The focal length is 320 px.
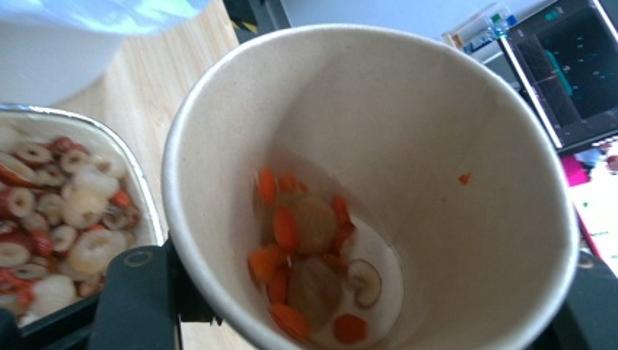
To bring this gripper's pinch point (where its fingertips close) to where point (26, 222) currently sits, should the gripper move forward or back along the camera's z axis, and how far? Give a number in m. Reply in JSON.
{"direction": "forward", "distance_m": 0.038}

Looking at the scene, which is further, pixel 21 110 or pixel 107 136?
pixel 107 136

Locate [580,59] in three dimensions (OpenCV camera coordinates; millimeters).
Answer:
(1258, -534, 1454)

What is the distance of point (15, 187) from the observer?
0.147 m

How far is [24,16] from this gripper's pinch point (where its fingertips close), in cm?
15.6

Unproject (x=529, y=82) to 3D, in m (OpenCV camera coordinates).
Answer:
(1.114, -0.464, 1.582)

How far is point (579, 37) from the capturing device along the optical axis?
1.443m

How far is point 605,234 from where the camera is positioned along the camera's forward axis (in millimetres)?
1713

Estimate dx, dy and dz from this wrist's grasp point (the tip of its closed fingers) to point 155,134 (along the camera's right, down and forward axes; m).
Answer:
(-0.186, -0.053, 0.253)

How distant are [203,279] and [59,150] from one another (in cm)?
19.2

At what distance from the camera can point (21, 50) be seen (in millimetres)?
202

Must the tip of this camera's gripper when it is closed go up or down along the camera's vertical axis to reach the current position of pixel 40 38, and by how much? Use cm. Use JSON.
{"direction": "up", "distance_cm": 9.3}

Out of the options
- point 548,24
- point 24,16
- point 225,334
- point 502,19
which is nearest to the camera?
point 24,16

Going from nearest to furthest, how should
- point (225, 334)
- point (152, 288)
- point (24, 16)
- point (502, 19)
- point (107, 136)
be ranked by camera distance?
point (152, 288) → point (24, 16) → point (107, 136) → point (225, 334) → point (502, 19)

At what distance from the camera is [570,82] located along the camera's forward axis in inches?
58.58

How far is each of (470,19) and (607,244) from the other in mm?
1470

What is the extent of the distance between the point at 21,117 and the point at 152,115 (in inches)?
7.97

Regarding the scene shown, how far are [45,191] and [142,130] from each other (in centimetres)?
20.5

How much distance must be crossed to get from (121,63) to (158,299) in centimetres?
39.6

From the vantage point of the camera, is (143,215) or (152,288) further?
(143,215)

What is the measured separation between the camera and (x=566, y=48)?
147.4cm

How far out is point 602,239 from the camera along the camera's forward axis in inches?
68.03

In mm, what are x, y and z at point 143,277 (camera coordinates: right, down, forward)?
(-33, 21, 63)

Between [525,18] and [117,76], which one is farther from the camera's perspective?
[525,18]

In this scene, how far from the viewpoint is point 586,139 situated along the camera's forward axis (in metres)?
1.491

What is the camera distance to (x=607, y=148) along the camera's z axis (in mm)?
1544

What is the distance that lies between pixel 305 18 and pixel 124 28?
168.1cm
